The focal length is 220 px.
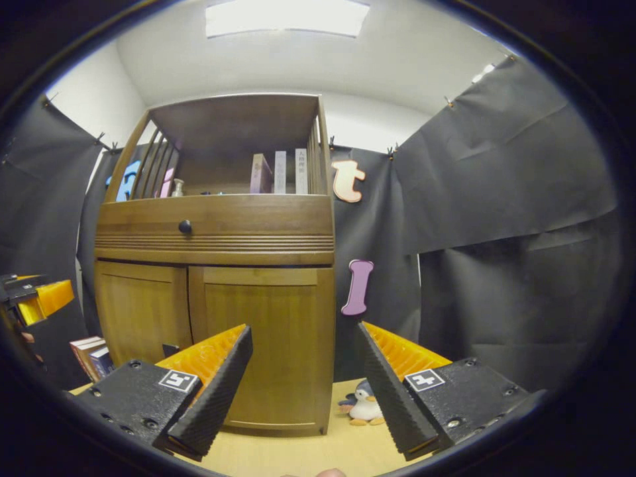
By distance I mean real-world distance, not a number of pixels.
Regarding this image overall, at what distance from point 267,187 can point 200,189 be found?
0.310 meters

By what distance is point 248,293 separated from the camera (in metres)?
0.360

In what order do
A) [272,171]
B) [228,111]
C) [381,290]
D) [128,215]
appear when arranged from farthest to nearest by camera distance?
[381,290] → [272,171] → [228,111] → [128,215]

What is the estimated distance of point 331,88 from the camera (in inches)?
64.88

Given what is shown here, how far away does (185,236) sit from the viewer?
339 millimetres

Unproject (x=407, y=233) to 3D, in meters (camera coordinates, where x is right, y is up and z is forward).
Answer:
(0.490, 0.033, 1.094)

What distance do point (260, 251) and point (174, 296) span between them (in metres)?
0.196

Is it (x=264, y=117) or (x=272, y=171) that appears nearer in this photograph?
(x=264, y=117)

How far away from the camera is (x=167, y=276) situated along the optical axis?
317mm

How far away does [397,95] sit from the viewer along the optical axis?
170.3 cm

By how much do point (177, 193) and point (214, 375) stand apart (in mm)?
817

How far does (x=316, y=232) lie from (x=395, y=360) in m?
0.325

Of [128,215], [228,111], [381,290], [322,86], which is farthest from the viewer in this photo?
[322,86]

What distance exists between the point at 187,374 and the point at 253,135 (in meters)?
0.861

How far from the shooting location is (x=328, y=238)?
0.405 m

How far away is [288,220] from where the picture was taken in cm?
39.6

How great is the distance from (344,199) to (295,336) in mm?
887

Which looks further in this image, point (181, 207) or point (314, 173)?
point (314, 173)

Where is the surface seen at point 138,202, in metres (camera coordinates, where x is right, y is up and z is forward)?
(-0.380, 0.092, 0.326)

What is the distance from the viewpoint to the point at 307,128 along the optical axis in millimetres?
696

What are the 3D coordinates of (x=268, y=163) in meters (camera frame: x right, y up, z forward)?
(-0.191, 0.338, 0.782)

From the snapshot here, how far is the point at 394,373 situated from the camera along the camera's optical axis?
0.256ft
